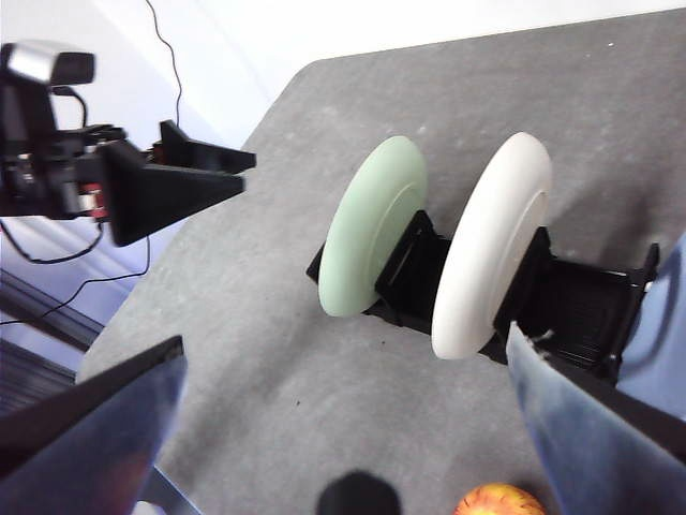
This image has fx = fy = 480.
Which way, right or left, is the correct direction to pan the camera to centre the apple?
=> right
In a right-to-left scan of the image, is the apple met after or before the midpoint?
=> before
